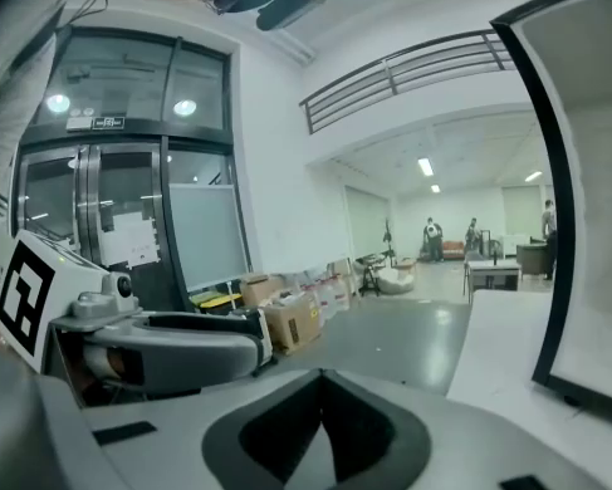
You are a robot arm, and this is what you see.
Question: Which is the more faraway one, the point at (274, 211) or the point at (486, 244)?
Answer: the point at (486, 244)

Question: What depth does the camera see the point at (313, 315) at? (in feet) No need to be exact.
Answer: roughly 6 feet

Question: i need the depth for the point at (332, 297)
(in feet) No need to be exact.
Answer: roughly 8 feet

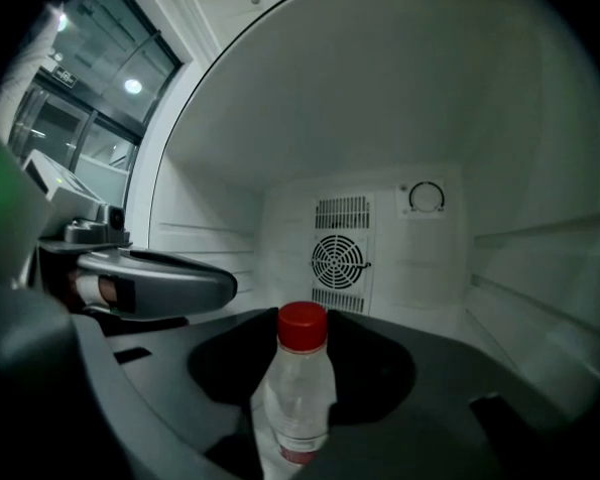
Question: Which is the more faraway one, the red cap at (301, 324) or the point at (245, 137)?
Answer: the point at (245, 137)

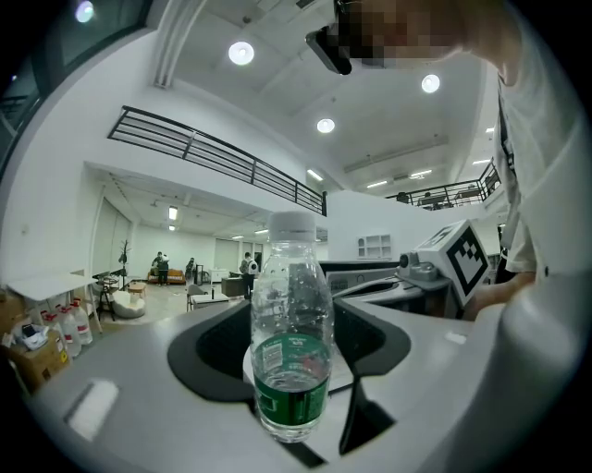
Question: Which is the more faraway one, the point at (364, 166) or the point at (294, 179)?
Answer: the point at (364, 166)

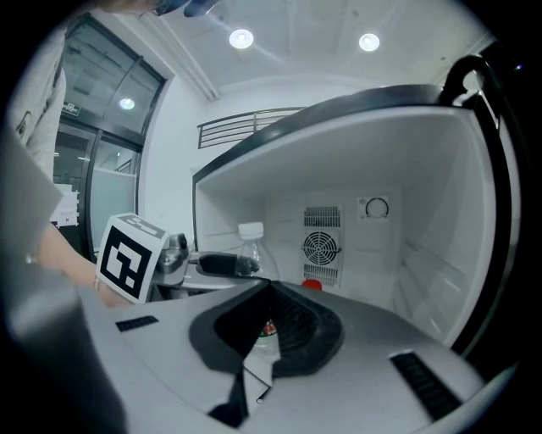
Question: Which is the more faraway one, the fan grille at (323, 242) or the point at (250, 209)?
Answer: the point at (250, 209)

